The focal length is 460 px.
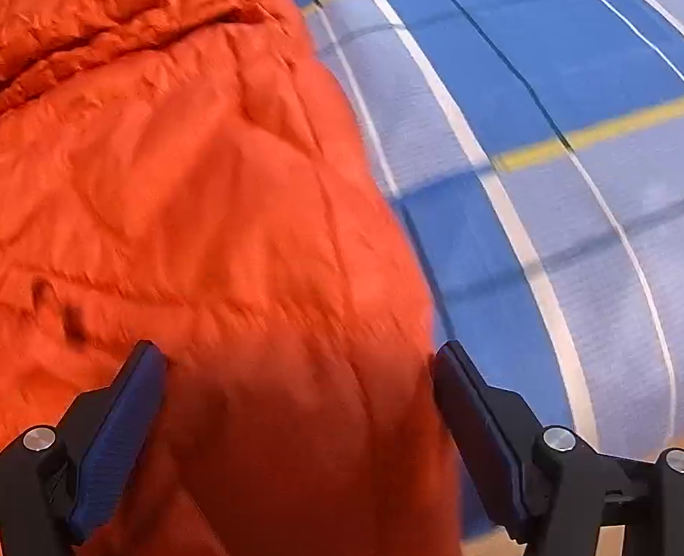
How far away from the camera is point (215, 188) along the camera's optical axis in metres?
0.15

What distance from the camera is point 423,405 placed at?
4.58 inches

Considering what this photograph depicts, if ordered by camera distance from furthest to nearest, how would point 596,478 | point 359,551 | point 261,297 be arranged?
1. point 261,297
2. point 359,551
3. point 596,478

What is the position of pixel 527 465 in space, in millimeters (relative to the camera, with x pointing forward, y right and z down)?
(73, 34, 34)

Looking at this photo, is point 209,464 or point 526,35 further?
point 526,35

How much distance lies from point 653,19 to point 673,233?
15.0 centimetres

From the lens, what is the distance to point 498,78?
0.19 metres

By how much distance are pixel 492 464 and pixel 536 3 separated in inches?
9.72

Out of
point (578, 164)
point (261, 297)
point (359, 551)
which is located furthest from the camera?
point (578, 164)

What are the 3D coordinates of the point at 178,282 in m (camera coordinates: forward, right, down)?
(0.142, -0.053, 0.002)

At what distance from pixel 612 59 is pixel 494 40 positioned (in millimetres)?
65

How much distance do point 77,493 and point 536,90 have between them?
22.1 centimetres

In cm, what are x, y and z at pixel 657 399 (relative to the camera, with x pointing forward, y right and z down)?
(13.0, 11.3, 4.5)

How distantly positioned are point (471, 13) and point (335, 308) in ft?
0.64

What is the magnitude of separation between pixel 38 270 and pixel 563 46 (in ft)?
0.90

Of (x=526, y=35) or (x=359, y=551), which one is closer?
(x=359, y=551)

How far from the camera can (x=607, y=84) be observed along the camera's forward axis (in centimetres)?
17.9

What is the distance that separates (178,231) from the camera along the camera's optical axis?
0.495ft

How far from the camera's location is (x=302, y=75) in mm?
178

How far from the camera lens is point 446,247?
0.16 metres

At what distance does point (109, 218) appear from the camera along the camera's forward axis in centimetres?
16.4

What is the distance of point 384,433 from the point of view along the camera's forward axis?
0.371ft

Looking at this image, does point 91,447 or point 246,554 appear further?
point 246,554
